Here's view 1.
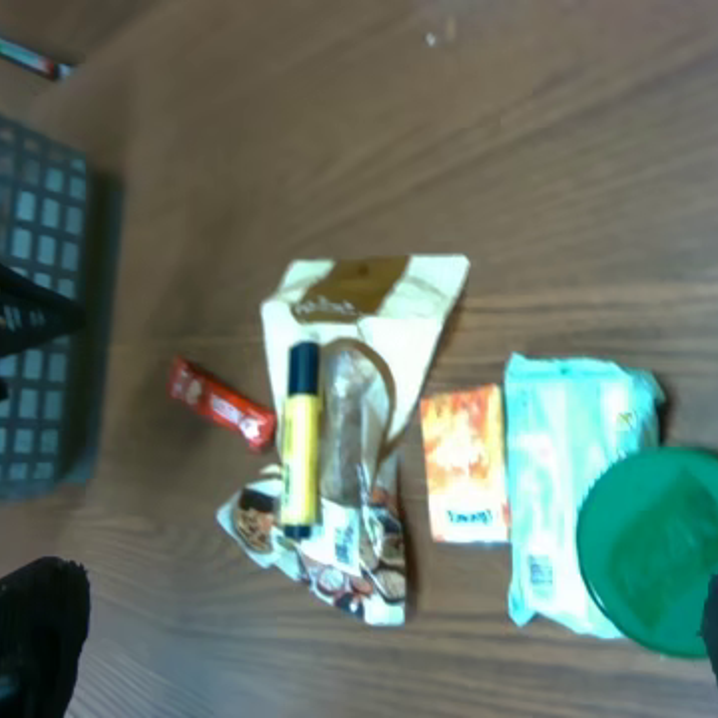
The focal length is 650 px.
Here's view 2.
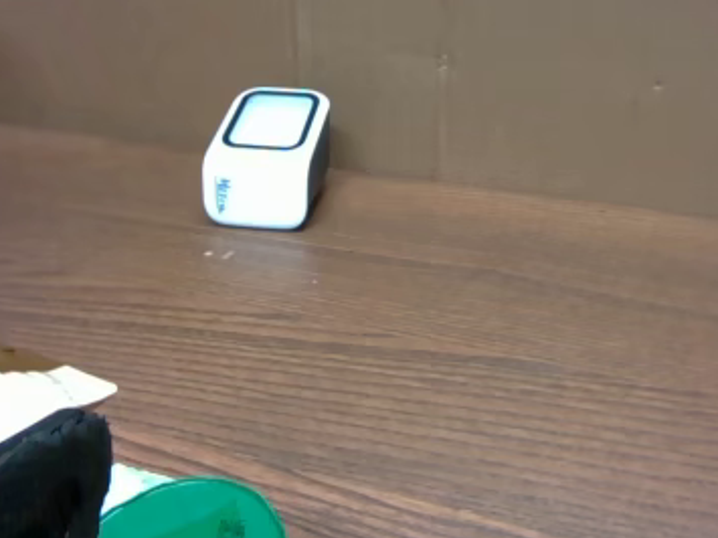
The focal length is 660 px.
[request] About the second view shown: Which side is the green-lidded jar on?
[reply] left
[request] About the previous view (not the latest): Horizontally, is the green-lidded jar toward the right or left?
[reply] right
